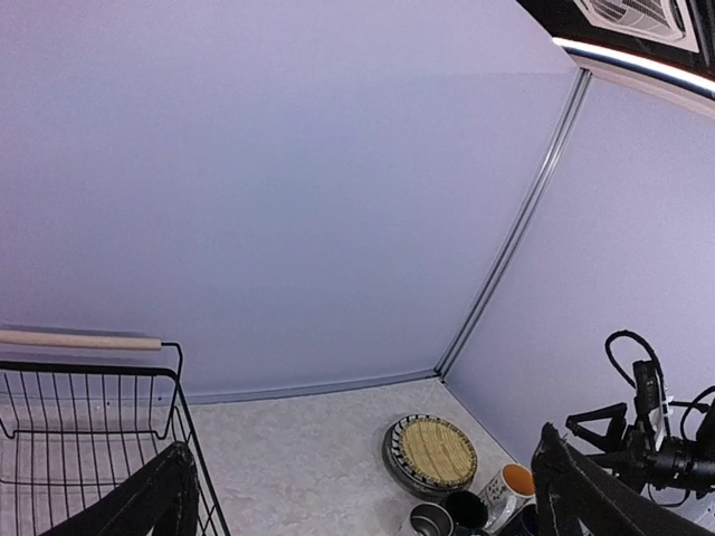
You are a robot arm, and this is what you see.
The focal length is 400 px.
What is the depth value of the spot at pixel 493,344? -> That's 40.5 inches.
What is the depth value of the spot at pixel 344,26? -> That's 19.4 inches.
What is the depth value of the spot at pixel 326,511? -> That's 22.7 inches.
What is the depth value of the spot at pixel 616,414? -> That's 14.8 inches.
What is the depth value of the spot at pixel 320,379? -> That's 34.8 inches.
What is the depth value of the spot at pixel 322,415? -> That's 31.2 inches.
